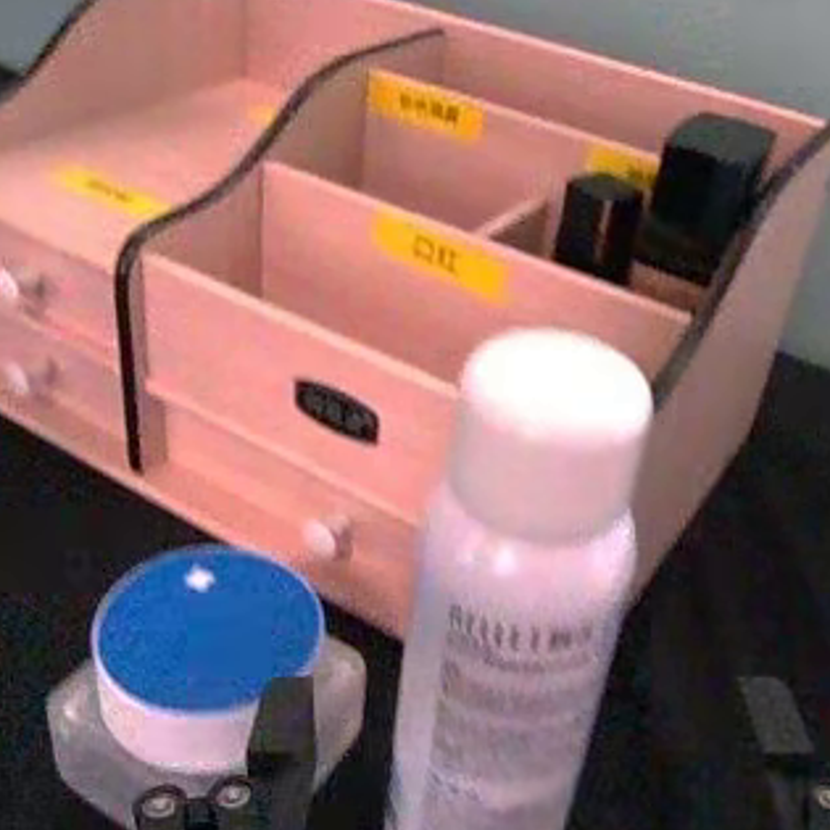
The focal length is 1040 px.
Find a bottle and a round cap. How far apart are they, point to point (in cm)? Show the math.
Bottle: at (525, 552), depth ≈ 18.9 cm
Round cap: at (554, 407), depth ≈ 17.8 cm
Gap across the image ≈ 2.7 cm
Depth gap = 18.9 - 17.8 = 1.1 cm
Straight-line distance = √(gap across the image² + depth gap²) = √(2.7² + 1.1²) = 2.9 cm
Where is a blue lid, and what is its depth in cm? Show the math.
Pixel: (209, 620)
Edges: (93, 628), (322, 628)
Size in pixels = 322 - 93 = 229 px
True size ≈ 5.3 cm
Distance = focal length · true size / size in pixels = 1040 · 5.3 / 229 = 24.1 cm
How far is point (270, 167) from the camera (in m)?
0.35
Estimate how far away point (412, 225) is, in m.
0.33
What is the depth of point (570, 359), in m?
0.19
